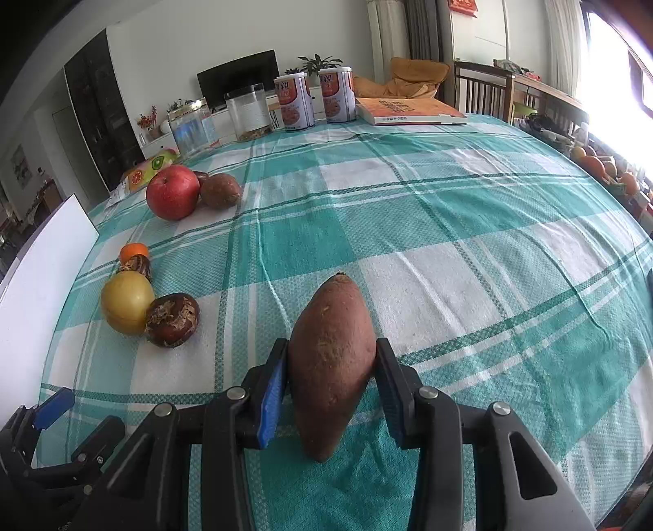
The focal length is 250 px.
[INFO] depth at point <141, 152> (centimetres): 206.3
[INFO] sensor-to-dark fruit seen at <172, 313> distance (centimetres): 13.2
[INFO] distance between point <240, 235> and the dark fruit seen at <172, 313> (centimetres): 10.0
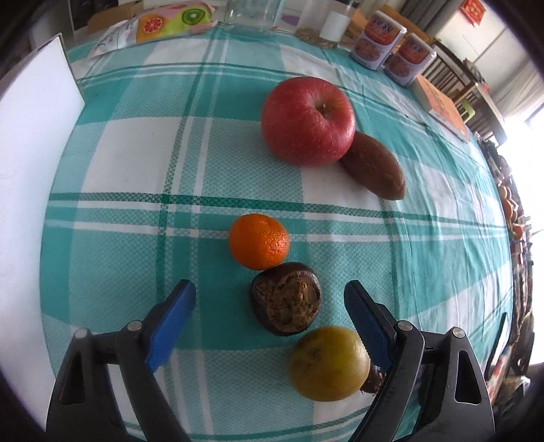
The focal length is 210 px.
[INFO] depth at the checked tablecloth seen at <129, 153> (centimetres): 13.0
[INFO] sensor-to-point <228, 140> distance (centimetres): 15.3
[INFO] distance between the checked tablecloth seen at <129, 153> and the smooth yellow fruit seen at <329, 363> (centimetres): 19.1
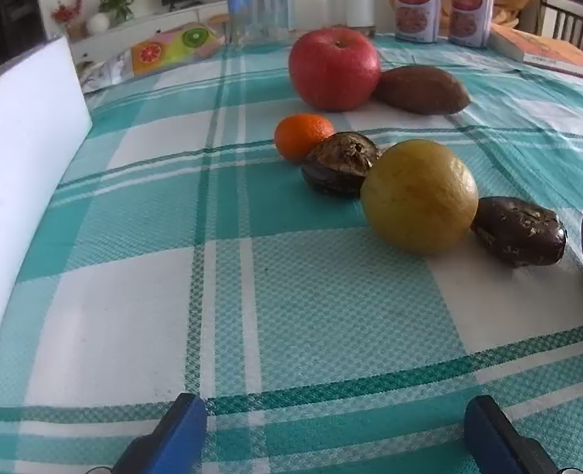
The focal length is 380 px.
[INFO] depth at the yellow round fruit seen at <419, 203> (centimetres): 13.3
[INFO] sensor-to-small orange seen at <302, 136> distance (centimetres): 20.0
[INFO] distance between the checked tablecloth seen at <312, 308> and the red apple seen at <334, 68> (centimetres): 17.6
